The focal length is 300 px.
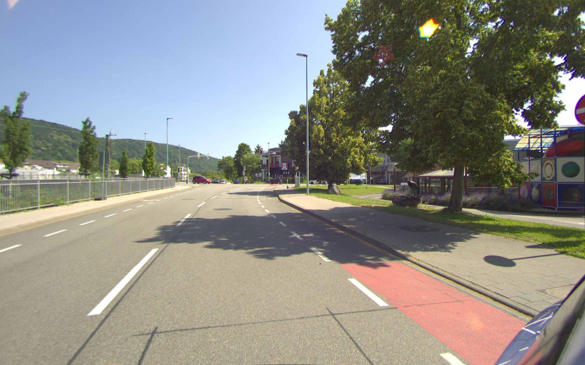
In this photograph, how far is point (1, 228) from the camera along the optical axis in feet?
28.4

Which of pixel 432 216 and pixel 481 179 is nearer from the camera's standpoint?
pixel 481 179

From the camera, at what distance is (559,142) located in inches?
588

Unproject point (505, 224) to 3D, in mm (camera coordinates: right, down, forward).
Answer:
(5711, 1147, 7955)

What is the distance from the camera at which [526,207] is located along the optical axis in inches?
601

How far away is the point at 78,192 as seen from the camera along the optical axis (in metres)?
17.2

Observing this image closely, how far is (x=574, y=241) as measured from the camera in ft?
20.0

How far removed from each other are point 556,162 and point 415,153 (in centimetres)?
955

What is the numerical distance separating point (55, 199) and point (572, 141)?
2561 centimetres

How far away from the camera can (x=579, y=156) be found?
14.3 m

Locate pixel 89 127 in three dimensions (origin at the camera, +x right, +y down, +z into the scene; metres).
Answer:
(-14.12, -3.51, 21.45)

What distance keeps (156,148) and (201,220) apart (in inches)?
1123

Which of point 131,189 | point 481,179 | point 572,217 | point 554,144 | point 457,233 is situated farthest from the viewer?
point 131,189

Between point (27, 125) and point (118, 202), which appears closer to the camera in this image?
point (27, 125)

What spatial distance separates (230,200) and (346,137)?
1144cm

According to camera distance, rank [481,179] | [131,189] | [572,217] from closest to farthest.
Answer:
[481,179] → [572,217] → [131,189]

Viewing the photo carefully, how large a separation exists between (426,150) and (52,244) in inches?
371

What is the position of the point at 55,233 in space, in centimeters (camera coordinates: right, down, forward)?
(-643, 144, 834)

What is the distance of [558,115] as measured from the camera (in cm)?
1019

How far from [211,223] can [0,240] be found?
17.0 ft

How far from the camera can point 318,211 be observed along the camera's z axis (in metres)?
12.2

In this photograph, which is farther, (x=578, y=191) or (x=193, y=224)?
(x=578, y=191)

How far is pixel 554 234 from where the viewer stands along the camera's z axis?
665 cm
